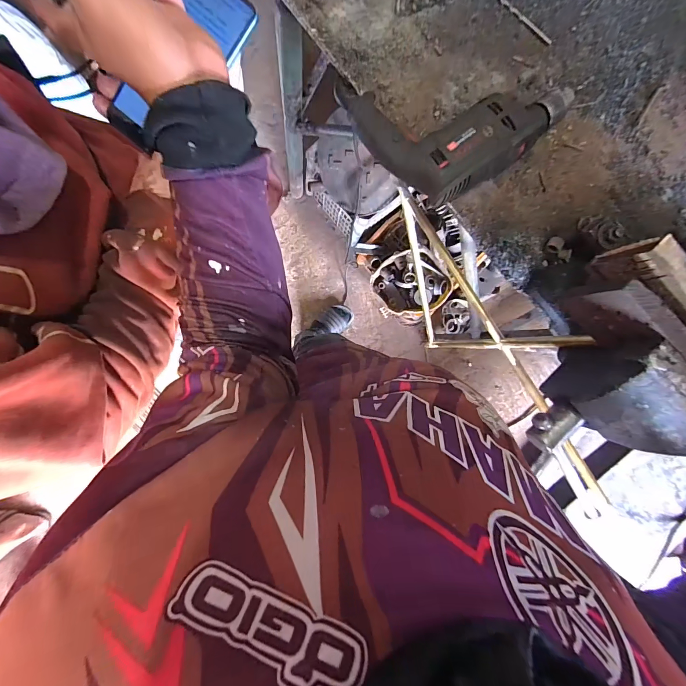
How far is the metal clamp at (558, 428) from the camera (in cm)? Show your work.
Opposite edges: (533, 445), (571, 407)
Actual size ≈ 6.2 cm
Size in pixels = √((571 − 533)² + (445 − 407)²) = 54 px
Focal length ≈ 330 px
Depth = focal length × actual size / size in pixels = 330 × 6.2 / 54 = 37.9 cm
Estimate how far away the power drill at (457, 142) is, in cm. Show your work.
Opposite edges: (335, 97), (572, 101)
Actual size ≈ 31.5 cm
Size in pixels = √((572 − 335)² + (101 − 97)²) = 237 px
Depth = focal length × actual size / size in pixels = 330 × 31.5 / 237 = 43.9 cm
